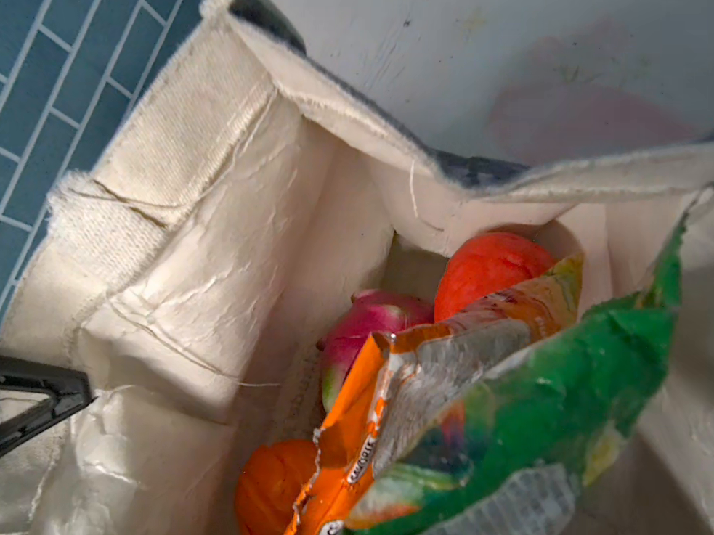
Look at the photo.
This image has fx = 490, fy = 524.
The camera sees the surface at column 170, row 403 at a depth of 244 millimeters.
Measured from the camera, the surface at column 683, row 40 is 348 millimeters away.
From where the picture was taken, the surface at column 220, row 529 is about 254 millimeters away.
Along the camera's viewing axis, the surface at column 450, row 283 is 270 millimeters out.
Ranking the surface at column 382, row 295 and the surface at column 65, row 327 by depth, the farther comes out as the surface at column 382, row 295.
